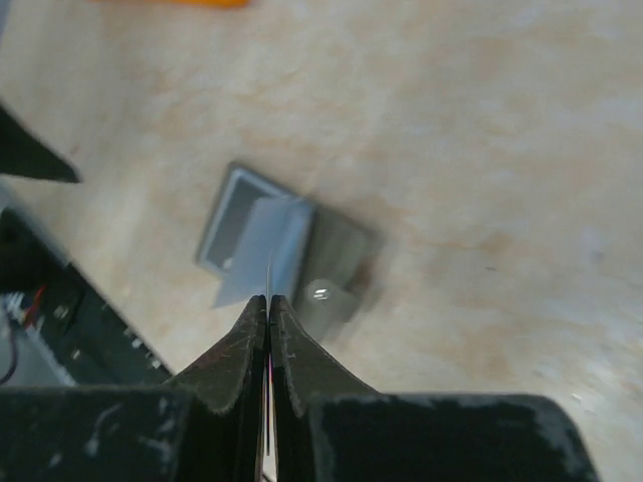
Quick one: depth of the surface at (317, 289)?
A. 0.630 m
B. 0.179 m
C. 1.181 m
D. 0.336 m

D

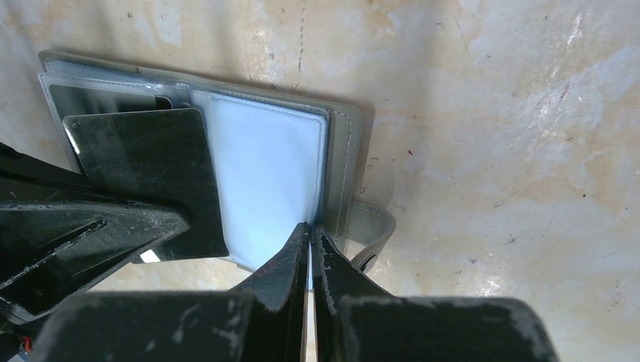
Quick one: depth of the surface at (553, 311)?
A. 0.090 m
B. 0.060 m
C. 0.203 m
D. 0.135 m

D

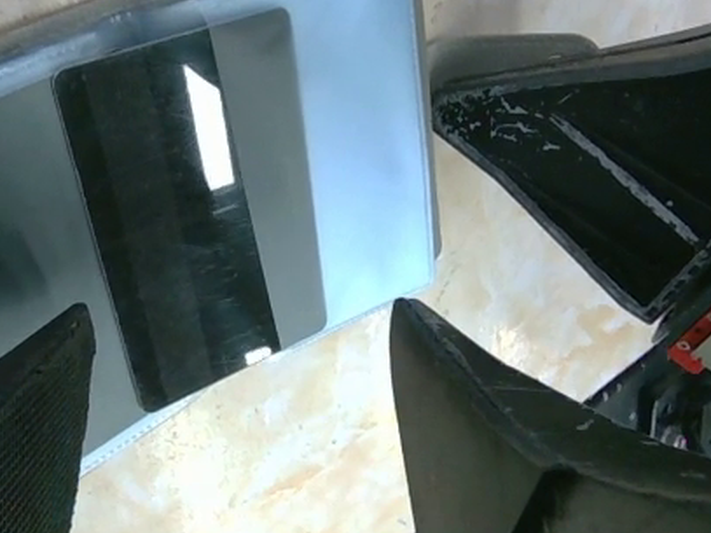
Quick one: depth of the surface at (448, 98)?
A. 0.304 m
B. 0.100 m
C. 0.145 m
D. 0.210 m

D

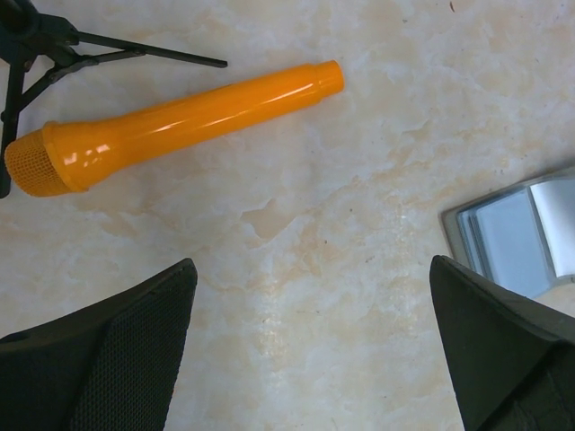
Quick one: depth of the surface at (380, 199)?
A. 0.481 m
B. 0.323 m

B

